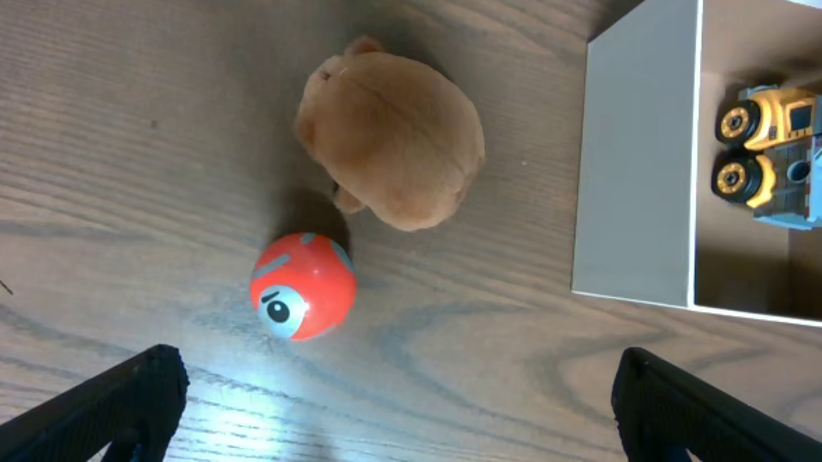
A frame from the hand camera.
**After mirroring the image top-to-bottom, on which side of the gripper, right or left, would the orange ball sit?**
left

**Would turning the camera to the left make the wheeled yellow truck drift toward the edge of the frame?**
yes

**Reading the picture downward from its upper edge, which comes last, the orange ball or the brown plush toy?**
the orange ball

**Viewing the camera frame through a mirror by mistake, on which side of the gripper would the orange ball seem to be, right or left?**
right

